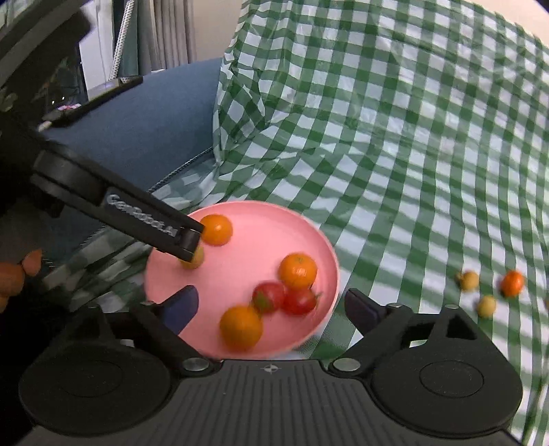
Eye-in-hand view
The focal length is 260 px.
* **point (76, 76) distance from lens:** 0.97 m
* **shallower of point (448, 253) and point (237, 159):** point (448, 253)
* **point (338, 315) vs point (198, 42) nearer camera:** point (338, 315)
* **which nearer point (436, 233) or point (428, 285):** point (428, 285)
